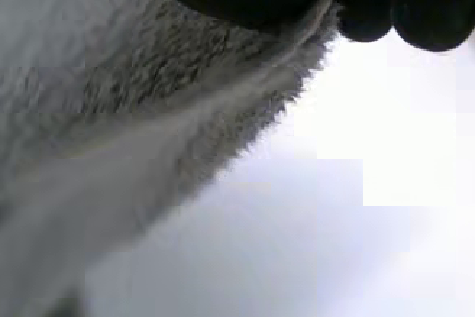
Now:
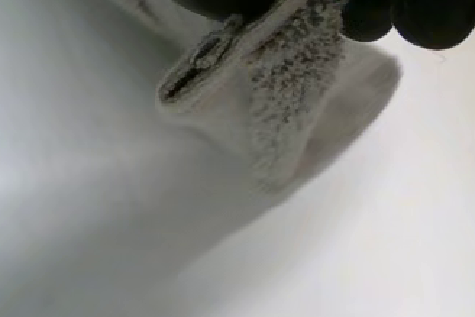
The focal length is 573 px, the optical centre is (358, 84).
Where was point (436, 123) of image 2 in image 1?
[468, 234]
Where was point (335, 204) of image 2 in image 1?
out of view
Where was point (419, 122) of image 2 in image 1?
[447, 237]
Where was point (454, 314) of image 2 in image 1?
out of view
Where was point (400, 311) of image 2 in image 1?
out of view
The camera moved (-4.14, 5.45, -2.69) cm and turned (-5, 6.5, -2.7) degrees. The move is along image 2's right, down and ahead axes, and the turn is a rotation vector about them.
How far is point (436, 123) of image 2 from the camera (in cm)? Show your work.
In image 1: (468, 234)
Lens distortion: small
Corrected for the turn = (468, 234) rotated by (5, -6.5, 2.7) degrees = (395, 183)
Disparity in y = 183 − 123 = 60 px
Pixels from centre = 183 − 84 = 99 px
Depth = (focal length × move down − pixels from centre × move ahead) ÷ disparity = (573 × 5.45 − 99 × (-2.69)) ÷ 60 = (3122.85 − (-266.31)) ÷ 60 = 3389.16 ÷ 60 = 56.5 cm
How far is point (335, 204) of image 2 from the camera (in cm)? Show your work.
In image 1: out of view, so can't triangulate
Depth ≈ 39.7 cm
